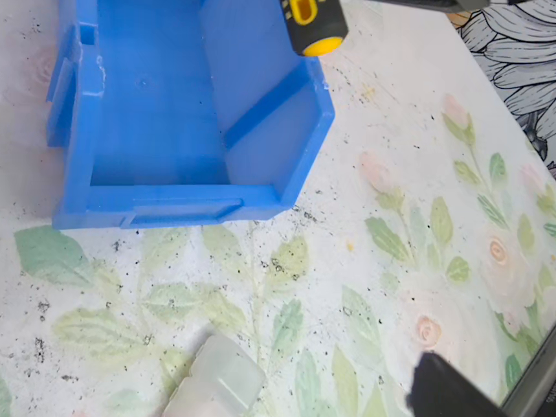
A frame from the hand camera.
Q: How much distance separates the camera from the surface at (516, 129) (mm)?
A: 605 mm.
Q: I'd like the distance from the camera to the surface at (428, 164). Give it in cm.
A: Around 48 cm.
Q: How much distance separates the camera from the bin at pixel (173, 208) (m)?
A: Roughly 0.25 m.
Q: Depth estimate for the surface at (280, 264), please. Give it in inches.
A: The surface at (280, 264) sits about 13 in away.
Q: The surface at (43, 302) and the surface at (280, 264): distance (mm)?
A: ~166 mm
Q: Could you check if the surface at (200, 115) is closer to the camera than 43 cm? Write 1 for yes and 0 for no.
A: 1
